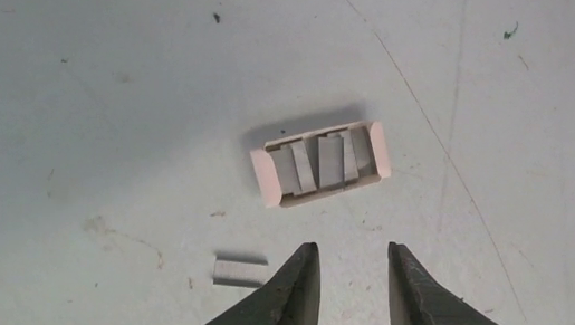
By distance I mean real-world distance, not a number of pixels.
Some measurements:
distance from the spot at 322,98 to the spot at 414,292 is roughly 164 millimetres
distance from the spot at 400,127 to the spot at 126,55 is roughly 138 millimetres
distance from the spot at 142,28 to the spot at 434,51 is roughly 147 millimetres
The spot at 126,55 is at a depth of 240 millimetres.
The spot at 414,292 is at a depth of 97 millimetres.
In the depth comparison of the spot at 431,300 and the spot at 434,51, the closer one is the spot at 431,300.
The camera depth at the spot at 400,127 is 254 millimetres.
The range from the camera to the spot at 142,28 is 240 millimetres.
